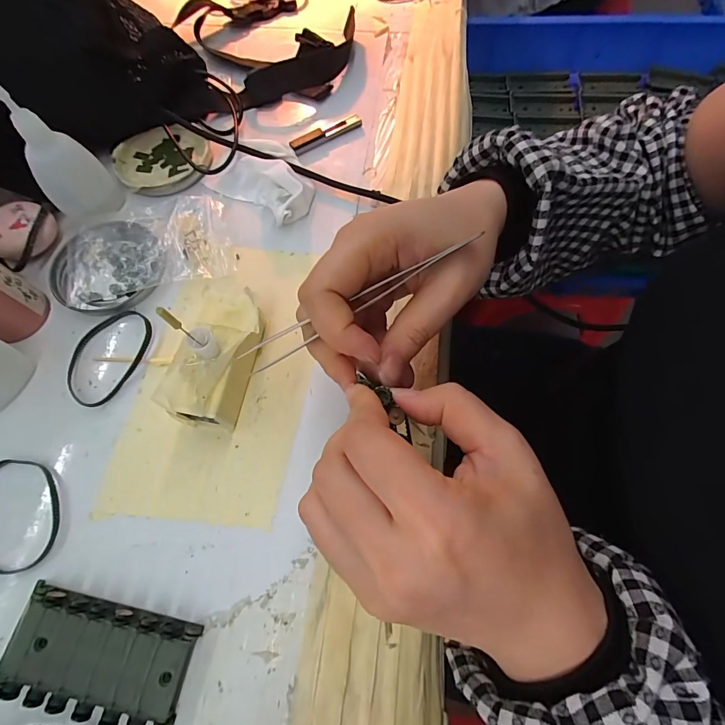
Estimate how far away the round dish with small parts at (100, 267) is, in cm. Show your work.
Endpoints: (50, 266), (165, 265)
Physical size: about 8.5 cm
Size in the image = sqrt((165 - 50)^2 + (266 - 265)^2) = 115 px
Focal length: about 380 px
Depth = focal length * physical size / size in the image = 380 * 8.5 / 115 = 28.1 cm
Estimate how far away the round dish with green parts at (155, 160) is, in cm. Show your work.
Endpoints: (111, 159), (212, 159)
Physical size: about 8.7 cm
Size in the image = 212 - 111 = 101 px
Depth = focal length * physical size / size in the image = 380 * 8.7 / 101 = 32.7 cm
